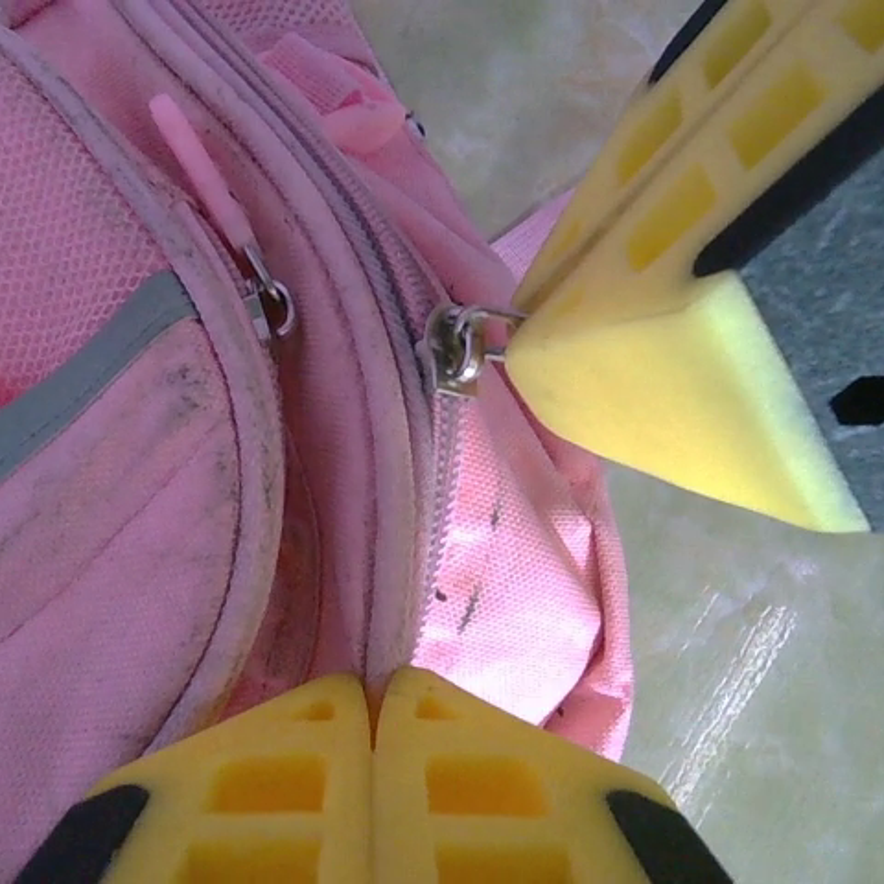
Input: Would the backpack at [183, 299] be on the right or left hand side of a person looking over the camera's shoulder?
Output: left
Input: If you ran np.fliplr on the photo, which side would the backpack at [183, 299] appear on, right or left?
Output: right
